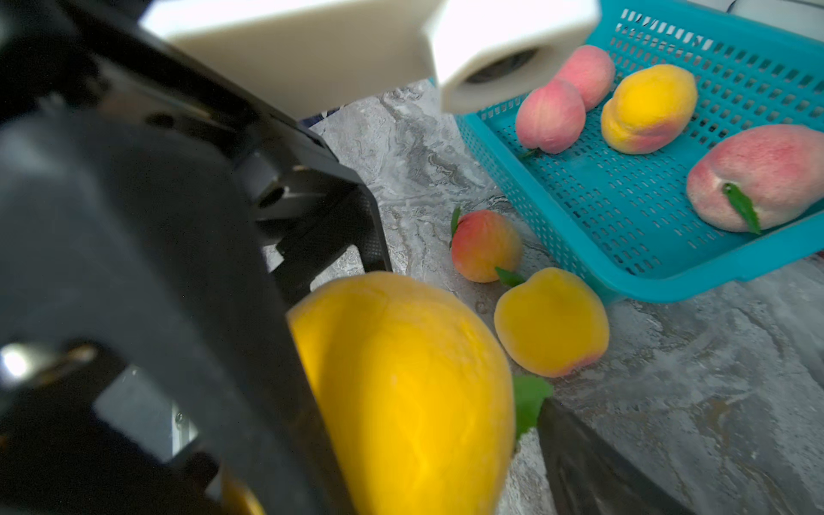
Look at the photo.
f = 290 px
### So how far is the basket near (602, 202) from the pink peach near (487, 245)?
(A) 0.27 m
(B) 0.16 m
B

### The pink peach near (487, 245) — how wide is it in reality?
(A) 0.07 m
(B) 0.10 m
A

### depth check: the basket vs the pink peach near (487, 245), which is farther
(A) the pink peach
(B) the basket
B

